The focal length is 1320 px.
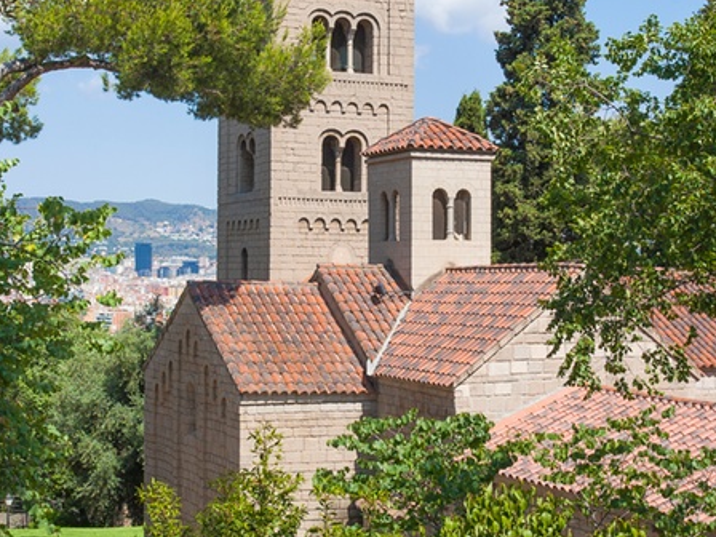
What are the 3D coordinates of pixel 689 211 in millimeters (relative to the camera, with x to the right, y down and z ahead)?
(2597, -444, 10319)

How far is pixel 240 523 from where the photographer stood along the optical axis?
9.43 meters

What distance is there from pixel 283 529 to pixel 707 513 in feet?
16.3

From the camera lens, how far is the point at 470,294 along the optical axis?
23054 millimetres

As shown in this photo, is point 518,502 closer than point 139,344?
Yes

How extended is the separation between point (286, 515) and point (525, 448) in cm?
342

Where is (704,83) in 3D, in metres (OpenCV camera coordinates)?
(2.95, -1.57, 11.25)

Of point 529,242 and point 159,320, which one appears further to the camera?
point 159,320

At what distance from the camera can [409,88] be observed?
120ft

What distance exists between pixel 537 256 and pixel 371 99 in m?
6.98

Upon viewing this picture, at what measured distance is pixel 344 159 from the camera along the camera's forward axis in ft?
121

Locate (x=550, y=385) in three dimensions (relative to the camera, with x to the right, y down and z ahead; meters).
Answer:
(3.03, 1.85, 20.66)

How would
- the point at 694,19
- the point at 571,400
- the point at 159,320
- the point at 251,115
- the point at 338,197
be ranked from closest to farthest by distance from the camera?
the point at 694,19 → the point at 571,400 → the point at 251,115 → the point at 338,197 → the point at 159,320

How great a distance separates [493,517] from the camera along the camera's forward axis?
9145mm

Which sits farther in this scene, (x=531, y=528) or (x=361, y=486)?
(x=361, y=486)

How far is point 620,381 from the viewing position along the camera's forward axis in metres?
12.1

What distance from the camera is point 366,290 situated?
24671 millimetres

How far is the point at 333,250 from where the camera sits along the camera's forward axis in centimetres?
3620

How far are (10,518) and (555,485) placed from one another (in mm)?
28234

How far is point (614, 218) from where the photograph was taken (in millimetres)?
11089

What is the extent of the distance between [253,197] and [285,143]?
2.12 m

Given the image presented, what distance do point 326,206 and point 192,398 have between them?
1232 centimetres

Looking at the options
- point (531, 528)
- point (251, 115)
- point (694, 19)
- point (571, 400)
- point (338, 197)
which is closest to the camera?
point (531, 528)
